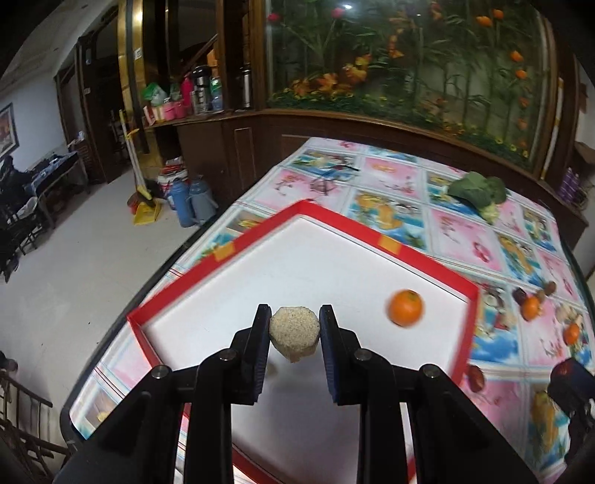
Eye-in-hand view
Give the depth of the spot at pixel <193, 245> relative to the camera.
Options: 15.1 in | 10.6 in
10.6 in
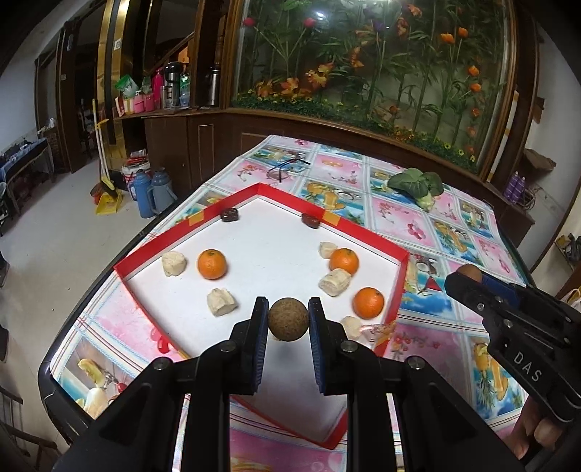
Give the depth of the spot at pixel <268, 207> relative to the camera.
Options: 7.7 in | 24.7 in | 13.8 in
13.8 in
